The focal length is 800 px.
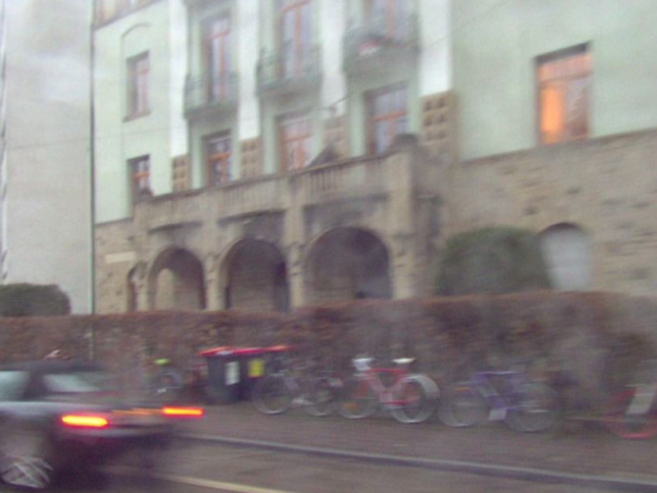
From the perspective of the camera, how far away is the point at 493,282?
506 inches

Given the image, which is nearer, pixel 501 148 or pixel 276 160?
pixel 501 148

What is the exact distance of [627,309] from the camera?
41.0 ft

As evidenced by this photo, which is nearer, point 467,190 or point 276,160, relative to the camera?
point 467,190

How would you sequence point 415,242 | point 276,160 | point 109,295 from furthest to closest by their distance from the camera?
1. point 109,295
2. point 276,160
3. point 415,242

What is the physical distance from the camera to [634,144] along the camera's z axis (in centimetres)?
1648

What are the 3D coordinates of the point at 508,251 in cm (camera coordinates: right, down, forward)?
(287, 10, 1286)

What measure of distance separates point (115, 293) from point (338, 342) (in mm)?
15989

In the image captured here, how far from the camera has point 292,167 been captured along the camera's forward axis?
78.1 ft

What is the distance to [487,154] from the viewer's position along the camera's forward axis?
730 inches

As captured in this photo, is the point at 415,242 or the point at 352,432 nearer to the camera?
the point at 352,432

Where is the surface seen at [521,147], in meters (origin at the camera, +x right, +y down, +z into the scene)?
(4.27, -2.12, 18.03)

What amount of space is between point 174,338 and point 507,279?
708cm

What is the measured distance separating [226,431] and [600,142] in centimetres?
1213

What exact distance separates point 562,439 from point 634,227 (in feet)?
23.7

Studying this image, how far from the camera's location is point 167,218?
22.5m

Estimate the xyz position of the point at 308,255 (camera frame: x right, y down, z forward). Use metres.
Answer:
(-0.48, 0.22, 19.24)

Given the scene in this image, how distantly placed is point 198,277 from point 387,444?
47.5 feet

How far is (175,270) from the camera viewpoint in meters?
24.2

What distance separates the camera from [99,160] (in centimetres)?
2839

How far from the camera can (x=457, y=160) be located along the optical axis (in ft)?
61.7

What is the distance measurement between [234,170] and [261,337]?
6.39m

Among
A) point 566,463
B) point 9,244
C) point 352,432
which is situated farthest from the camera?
point 9,244
